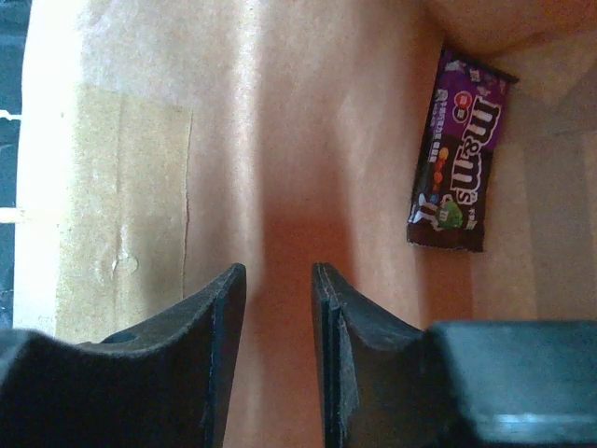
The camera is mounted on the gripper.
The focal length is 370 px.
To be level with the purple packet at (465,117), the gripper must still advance 5.3 in.
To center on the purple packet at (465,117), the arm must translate right.
